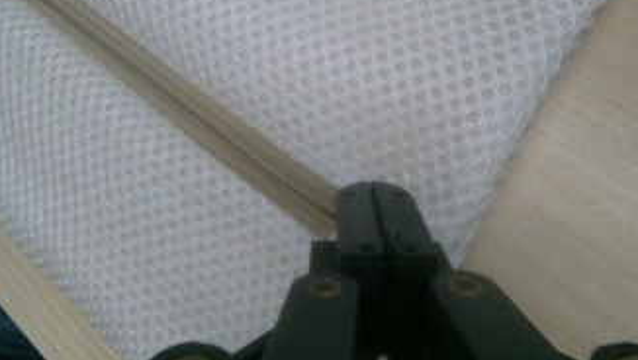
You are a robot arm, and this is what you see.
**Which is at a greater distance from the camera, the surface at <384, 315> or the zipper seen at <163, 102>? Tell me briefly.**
The zipper seen at <163, 102> is farther.

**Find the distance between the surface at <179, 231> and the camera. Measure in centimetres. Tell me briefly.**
10.5 centimeters from the camera.

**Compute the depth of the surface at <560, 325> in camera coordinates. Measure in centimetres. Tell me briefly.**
I'd say 10.0 centimeters.

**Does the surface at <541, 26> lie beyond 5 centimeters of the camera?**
Yep.

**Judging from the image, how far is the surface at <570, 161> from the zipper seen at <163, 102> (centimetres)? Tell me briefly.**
Estimated: 10.5 centimeters.

